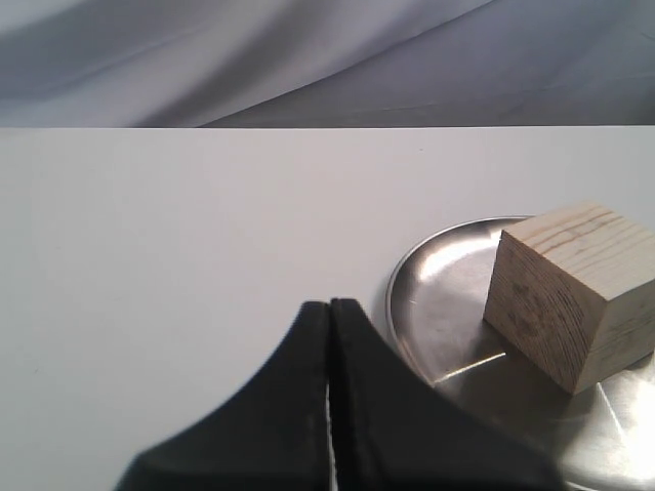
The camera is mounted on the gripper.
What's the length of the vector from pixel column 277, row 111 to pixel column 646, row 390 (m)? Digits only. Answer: 0.957
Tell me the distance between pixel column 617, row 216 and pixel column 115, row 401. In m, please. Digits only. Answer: 0.349
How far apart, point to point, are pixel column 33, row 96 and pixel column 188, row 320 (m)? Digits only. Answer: 0.976
